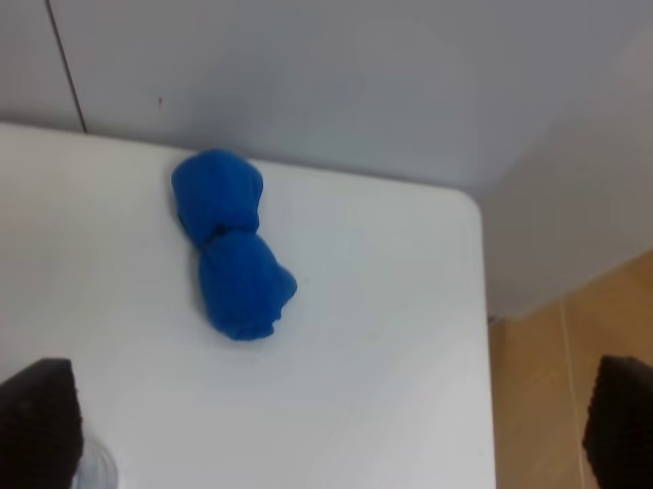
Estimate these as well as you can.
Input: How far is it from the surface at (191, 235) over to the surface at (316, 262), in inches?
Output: Around 4.4 in.
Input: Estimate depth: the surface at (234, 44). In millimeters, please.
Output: The depth is 438 mm.
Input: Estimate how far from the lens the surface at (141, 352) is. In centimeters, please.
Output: The depth is 49.2 cm.
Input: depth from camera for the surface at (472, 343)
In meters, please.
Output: Roughly 0.552 m from the viewpoint.
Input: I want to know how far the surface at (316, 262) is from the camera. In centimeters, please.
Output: Estimated at 55.2 cm.
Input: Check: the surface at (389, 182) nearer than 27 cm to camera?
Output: no
